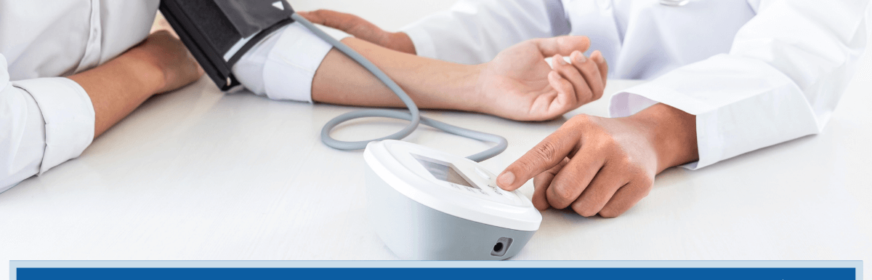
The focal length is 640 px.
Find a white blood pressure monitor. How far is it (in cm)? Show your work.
Location: (442, 206)
Edges: (367, 176), (529, 237)
Size in the image = √((529 − 367)² + (237 − 176)²) = 173 px
True size ≈ 13.5 cm
Depth = focal length × true size ÷ size in the image = 640 × 13.5 ÷ 173 = 49.9 cm
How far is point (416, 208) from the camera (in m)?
0.48
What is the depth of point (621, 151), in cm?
61.8
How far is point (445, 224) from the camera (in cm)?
48.1
